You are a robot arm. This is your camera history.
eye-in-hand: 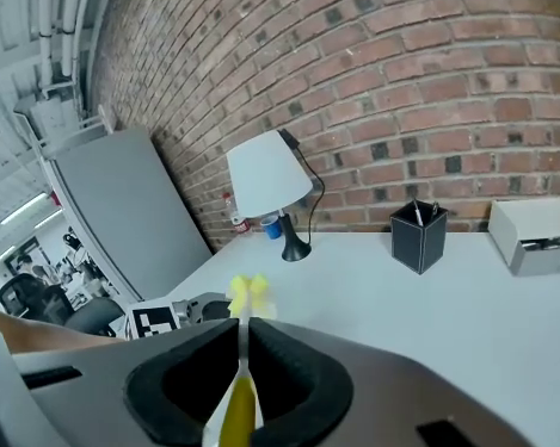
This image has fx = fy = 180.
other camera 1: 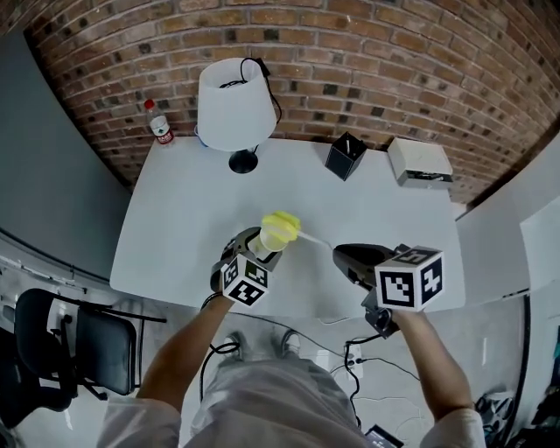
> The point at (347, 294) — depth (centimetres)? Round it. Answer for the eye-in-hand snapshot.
38
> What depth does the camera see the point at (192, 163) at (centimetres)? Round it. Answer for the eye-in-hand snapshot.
81
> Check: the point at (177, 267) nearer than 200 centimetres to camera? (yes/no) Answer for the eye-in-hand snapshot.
yes
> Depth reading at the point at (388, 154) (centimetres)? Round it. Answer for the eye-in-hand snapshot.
42
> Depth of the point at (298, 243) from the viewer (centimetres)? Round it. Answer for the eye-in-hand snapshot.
55
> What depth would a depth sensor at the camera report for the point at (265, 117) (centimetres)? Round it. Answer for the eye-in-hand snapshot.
52
